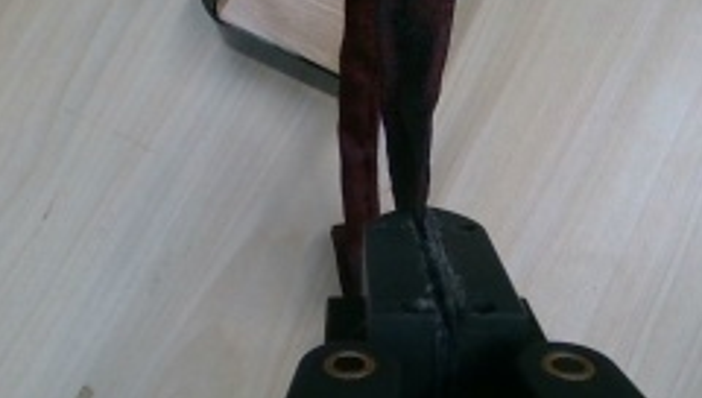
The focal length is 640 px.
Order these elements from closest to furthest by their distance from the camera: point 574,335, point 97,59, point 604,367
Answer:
point 604,367
point 574,335
point 97,59

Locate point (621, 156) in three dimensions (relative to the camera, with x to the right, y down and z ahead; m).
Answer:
(0.123, -0.019, 0.287)

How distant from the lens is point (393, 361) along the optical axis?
7.5cm

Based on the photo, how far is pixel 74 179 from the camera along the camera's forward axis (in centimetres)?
28.5

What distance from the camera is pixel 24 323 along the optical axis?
0.274 m

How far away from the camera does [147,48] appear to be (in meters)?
0.295

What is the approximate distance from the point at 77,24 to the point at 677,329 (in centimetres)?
30.5

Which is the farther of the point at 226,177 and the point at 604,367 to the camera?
the point at 226,177

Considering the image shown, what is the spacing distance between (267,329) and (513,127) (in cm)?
14.3

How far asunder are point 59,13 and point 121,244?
0.113 meters

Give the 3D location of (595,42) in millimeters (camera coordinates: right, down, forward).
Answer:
(114, -73, 296)

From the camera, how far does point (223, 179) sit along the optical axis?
285 millimetres

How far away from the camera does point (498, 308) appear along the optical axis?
84 millimetres

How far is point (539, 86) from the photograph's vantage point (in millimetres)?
293

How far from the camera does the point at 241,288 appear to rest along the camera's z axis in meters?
0.277

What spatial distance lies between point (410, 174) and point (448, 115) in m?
0.161
